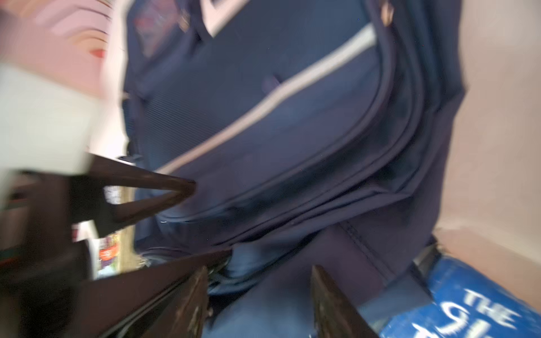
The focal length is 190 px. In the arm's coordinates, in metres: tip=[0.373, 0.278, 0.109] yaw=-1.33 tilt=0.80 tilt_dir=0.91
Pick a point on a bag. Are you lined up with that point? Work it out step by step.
Bag: at (301, 110)
Where the gripper would land if it went straight down: (277, 263)
Offset right in the image ≈ 0.014 m
Offset up in the image ≈ 0.089 m
Image right, in the arm's axes = (cos(yaw), sin(yaw)) = (cos(-1.33), sin(-1.33)) = (0.238, -0.971)
Image up, in the arm's axes = (-sin(yaw), cos(yaw)) = (0.971, 0.238)
Move = offset right × image right + offset up × image up = 0.014 × (0.238, -0.971) + 0.089 × (0.971, 0.238) = (0.090, 0.008) m
New position = tip + move = (0.373, 0.278) + (0.090, 0.008) = (0.463, 0.286) m
Distance to move = √(0.090² + 0.008²) = 0.090 m
Lined up (within 0.02 m)? 0.090 ≥ 0.02, so no
